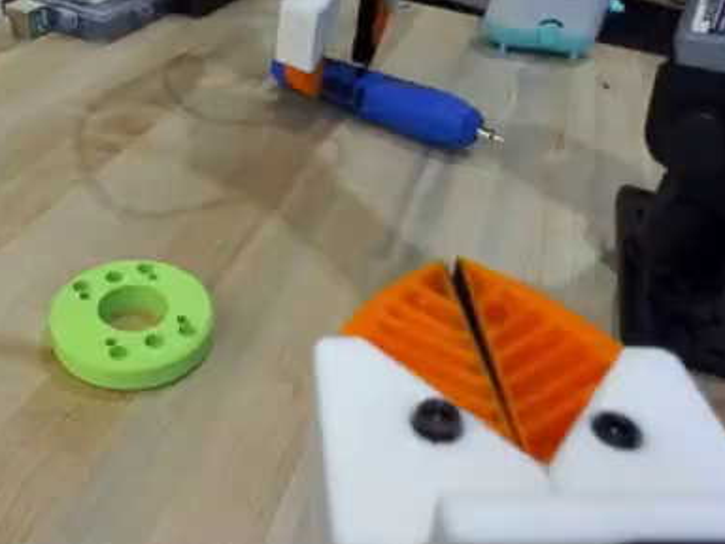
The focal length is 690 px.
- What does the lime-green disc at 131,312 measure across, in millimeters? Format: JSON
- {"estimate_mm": 84}
